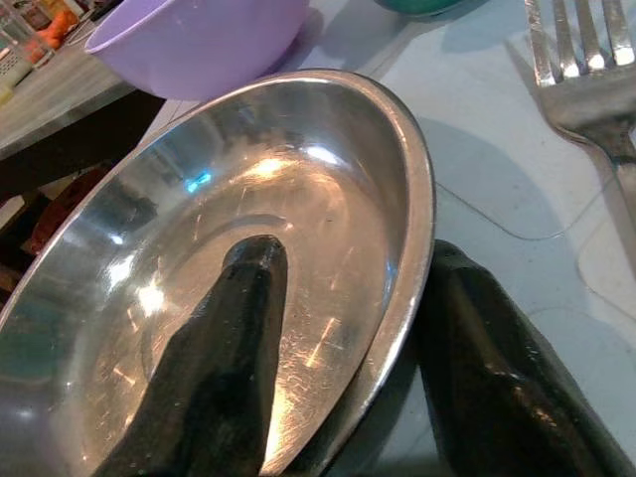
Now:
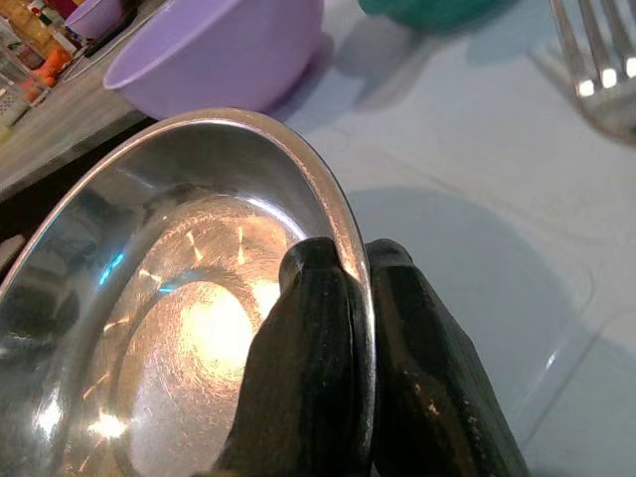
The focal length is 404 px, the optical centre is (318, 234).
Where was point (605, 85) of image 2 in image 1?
[566, 79]
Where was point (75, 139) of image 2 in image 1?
[71, 104]
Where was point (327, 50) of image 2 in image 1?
[315, 27]
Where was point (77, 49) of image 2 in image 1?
[84, 11]
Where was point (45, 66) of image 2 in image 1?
[51, 27]
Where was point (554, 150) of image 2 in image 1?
[509, 143]
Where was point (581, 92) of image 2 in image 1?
[542, 85]
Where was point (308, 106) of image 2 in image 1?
hidden
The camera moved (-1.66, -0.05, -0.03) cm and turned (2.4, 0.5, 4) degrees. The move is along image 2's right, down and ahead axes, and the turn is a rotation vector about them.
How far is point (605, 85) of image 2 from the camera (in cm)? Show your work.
Same point in image 1: (566, 79)
Lens distortion: small
Without the rotation = (566, 79) rotated by (-2.4, -0.5, -4) degrees = (547, 83)
Shift in x = 547 - 605 = -58 px
Pixels from centre = 547 - 318 = 229 px
Depth = (focal length * move right - pixels from centre * move ahead) / shift = (404 * (-1.66) - 229 * (-0.03)) / (-58) = (-670.64 - (-6.87)) / (-58) = -663.77 / (-58) = 11.4 cm
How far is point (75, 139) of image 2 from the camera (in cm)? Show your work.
Same point in image 1: (71, 104)
Lens distortion: small
Without the rotation = (71, 104) rotated by (-2.4, -0.5, -4) degrees = (61, 139)
Shift in x = 61 - 75 = -14 px
Pixels from centre = 61 - 318 = -257 px
Depth = (focal length * move right - pixels from centre * move ahead) / shift = (404 * (-1.66) - (-257) * (-0.03)) / (-14) = (-670.64 - 7.71) / (-14) = -678.35 / (-14) = 48.5 cm
